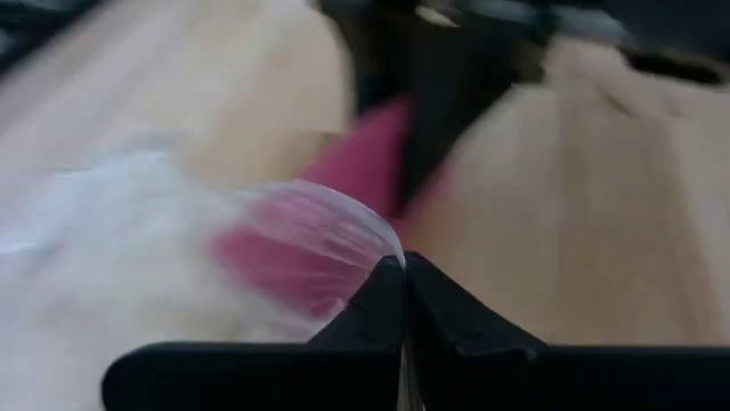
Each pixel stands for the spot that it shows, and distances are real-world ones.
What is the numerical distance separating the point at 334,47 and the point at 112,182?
184mm

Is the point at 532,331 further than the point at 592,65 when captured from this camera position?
No

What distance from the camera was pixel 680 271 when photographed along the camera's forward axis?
0.465ft

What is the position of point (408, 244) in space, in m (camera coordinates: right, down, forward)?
(0.019, 0.016, 0.171)

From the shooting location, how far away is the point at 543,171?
18.2 cm

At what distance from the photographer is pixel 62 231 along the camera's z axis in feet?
0.716

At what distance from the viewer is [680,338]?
0.128m

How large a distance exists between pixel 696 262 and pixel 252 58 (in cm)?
30.7

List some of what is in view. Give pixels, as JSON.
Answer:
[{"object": "clear plastic wrapper", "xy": [171, 228]}]

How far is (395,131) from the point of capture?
0.142m

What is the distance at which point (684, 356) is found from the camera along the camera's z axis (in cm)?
3.5

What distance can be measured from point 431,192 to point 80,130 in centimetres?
27.6

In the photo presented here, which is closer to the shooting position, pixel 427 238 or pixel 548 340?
pixel 548 340

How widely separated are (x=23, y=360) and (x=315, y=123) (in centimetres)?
18.9

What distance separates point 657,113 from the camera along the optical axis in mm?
191

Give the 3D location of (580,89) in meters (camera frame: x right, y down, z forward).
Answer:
(0.122, -0.069, 0.212)

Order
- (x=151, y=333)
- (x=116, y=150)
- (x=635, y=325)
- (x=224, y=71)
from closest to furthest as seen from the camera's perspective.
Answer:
(x=635, y=325) → (x=151, y=333) → (x=116, y=150) → (x=224, y=71)

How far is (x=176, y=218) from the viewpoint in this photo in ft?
0.680
